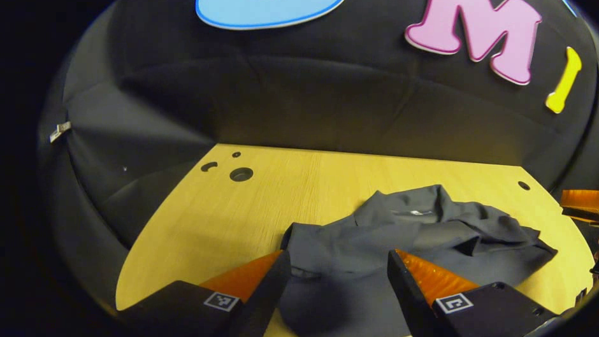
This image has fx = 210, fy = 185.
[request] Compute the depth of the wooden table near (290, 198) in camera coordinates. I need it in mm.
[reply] Depth: 372 millimetres.
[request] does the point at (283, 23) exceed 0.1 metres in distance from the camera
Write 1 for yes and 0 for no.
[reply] 1
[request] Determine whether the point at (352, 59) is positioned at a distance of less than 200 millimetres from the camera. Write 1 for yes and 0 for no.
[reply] 0
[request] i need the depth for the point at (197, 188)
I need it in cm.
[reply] The camera is 40.6 centimetres from the point at (197, 188).
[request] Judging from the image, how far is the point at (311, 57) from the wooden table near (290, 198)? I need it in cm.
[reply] They're about 29.5 centimetres apart.
